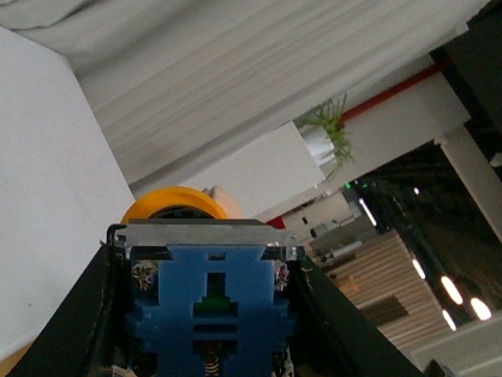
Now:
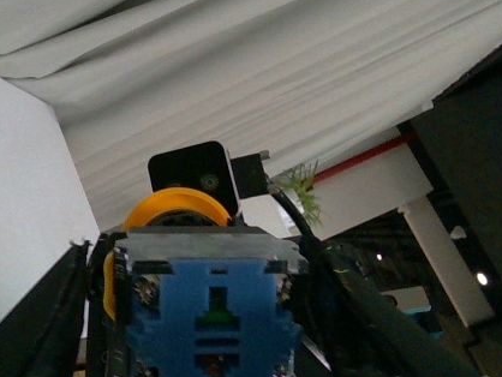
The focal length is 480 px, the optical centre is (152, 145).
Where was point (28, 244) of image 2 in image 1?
[49, 190]
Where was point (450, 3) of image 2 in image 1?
out of view
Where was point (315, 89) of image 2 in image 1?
[336, 17]
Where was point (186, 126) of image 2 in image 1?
[204, 66]
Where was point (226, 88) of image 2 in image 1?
[240, 21]
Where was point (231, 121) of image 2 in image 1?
[250, 58]
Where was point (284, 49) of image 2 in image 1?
out of view
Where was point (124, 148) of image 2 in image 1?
[142, 93]
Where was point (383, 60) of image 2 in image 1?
out of view
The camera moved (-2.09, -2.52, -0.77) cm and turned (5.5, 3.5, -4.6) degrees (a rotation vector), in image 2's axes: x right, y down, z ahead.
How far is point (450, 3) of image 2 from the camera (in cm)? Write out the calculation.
Same point in image 1: out of view, so can't triangulate
Depth by eye ≈ 118.4 cm
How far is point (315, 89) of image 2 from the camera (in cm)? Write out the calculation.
Same point in image 1: (336, 17)
Lens distortion: small
Corrected for the turn = (336, 17) rotated by (-5.5, -3.5, 4.6) degrees = (307, 81)
Shift in x = 307 - 315 = -8 px, too small to triangulate
Depth by eye ≈ 138.3 cm
